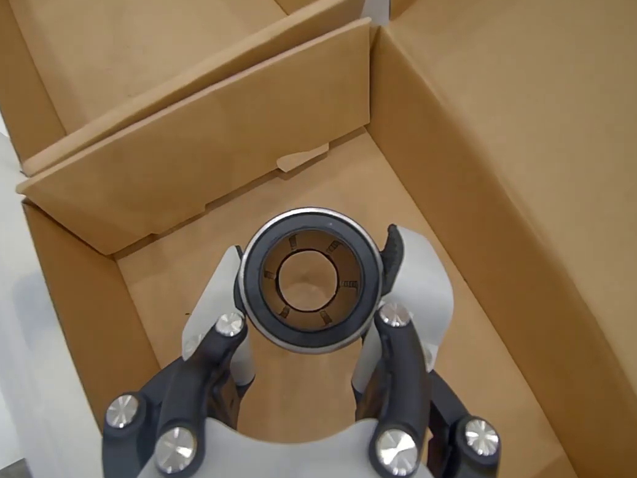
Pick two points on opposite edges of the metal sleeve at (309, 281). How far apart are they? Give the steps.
True size ~ 5.2 cm
Opposite edges: (283, 348), (337, 213)
Size in the image = sqrt((337 - 283)**2 + (348 - 213)**2) = 145 px
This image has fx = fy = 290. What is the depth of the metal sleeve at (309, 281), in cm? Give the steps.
Distance = focal length * true size / size in the image = 290 * 5.2 / 145 = 10.4 cm
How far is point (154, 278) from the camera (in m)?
0.20
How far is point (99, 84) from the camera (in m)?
0.22
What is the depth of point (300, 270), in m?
0.19
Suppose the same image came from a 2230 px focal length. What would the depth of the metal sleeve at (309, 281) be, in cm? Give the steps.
Distance = focal length * true size / size in the image = 2230 * 5.2 / 145 = 80.0 cm
